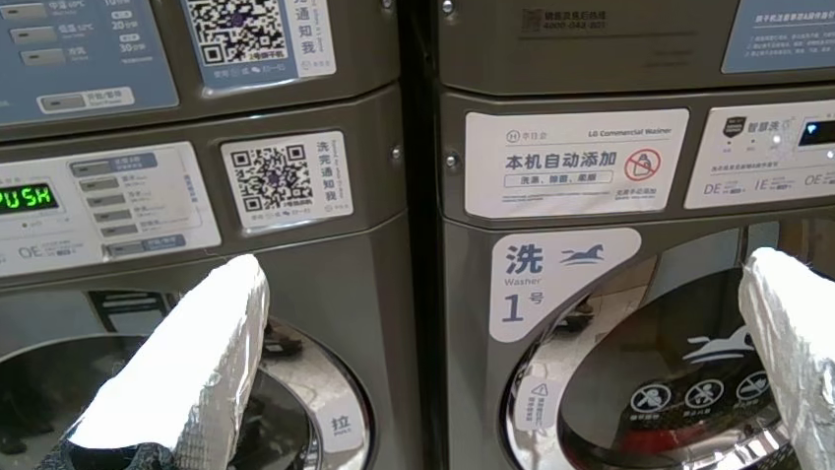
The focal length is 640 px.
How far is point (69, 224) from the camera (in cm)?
52.6
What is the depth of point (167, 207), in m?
0.538
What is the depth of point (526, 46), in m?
0.492
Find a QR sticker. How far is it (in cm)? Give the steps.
Location: (287, 169)
Edge pixels: (233, 189), (347, 170)
Size in pixels = √((347 − 233)² + (189 − 170)²) = 116 px
Real size ≈ 9.9 cm
Distance from the camera = focal length × real size / size in pixels = 640 × 9.9 / 116 = 54.6 cm
